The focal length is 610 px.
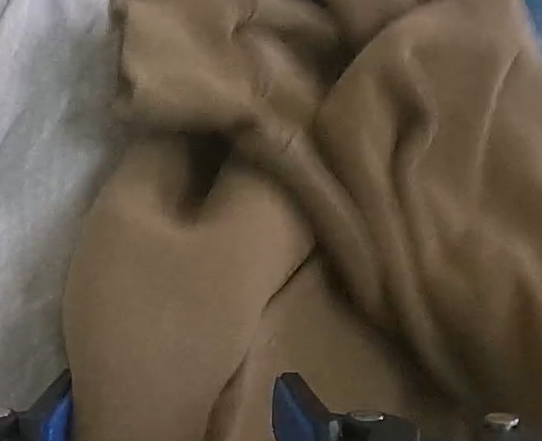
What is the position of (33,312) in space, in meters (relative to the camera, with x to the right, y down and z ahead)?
(-0.074, 0.029, 0.182)

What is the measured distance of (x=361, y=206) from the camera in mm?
255

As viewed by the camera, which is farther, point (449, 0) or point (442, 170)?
point (449, 0)

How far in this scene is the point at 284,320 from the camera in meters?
0.225

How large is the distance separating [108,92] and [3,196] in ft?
0.274

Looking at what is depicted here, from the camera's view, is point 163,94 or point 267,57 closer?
point 163,94

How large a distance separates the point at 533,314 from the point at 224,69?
6.63 inches

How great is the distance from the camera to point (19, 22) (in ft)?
0.717

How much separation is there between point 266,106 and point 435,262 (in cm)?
9.8

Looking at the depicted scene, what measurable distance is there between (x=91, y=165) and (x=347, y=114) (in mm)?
111

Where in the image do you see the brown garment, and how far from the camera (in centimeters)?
[391,190], 26.9 centimeters

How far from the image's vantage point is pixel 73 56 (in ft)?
0.812

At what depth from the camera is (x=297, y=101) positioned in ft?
0.869

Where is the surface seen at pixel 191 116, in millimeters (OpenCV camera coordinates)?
(-29, -39, 224)

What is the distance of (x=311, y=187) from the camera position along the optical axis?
0.785ft

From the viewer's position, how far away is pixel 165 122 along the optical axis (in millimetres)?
221

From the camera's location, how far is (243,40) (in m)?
0.266

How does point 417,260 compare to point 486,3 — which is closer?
point 417,260
